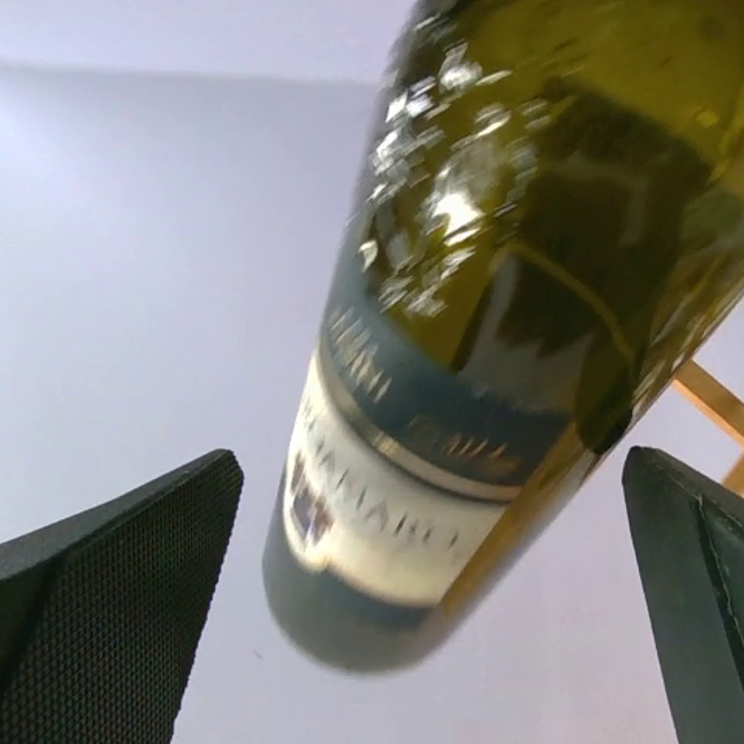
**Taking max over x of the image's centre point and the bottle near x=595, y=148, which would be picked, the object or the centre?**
the object

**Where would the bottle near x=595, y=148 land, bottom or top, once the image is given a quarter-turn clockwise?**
bottom

